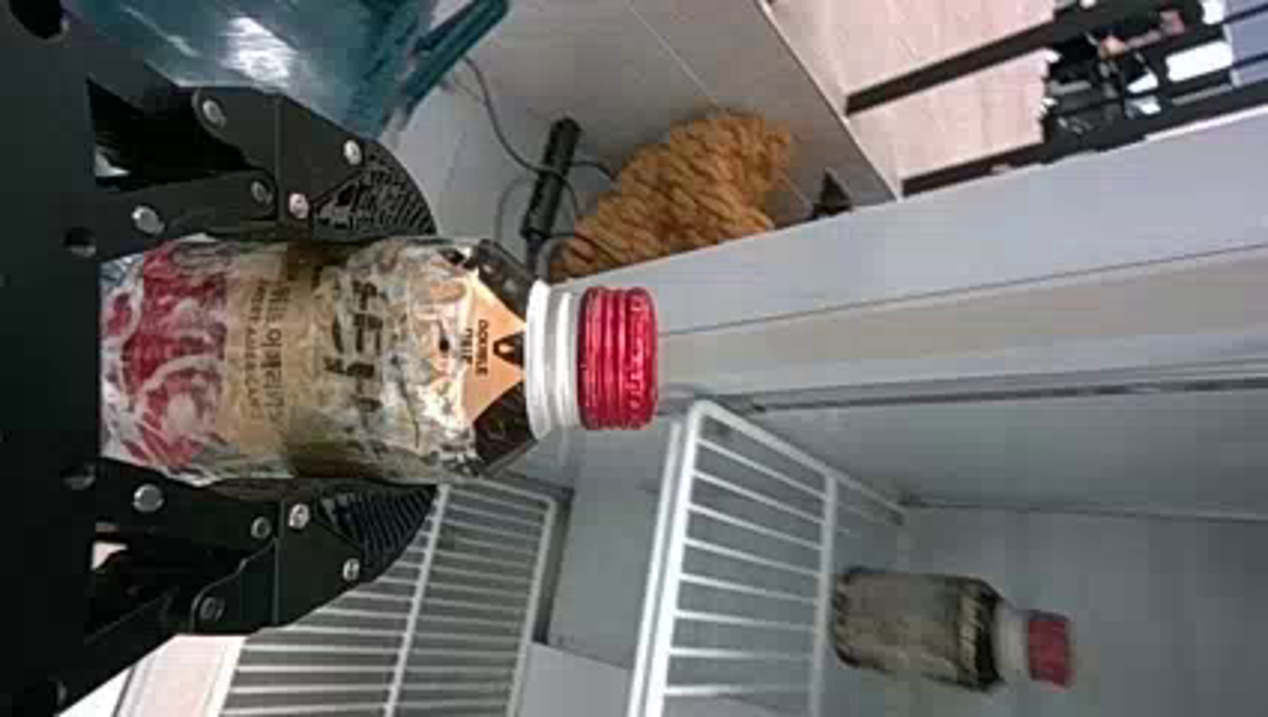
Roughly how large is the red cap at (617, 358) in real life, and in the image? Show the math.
True size ≈ 2.8 cm
Opposite edges: (617, 291), (617, 425)
Size in pixels = 425 − 291 = 134 px
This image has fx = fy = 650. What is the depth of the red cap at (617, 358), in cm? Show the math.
Depth = focal length × true size / size in pixels = 650 × 2.8 / 134 = 13.6 cm
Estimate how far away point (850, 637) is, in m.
0.40
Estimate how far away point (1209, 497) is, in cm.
38.8
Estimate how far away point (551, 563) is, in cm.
82.5
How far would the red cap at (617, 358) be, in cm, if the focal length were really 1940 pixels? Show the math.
Depth = focal length × true size / size in pixels = 1940 × 2.8 / 134 = 40.5 cm
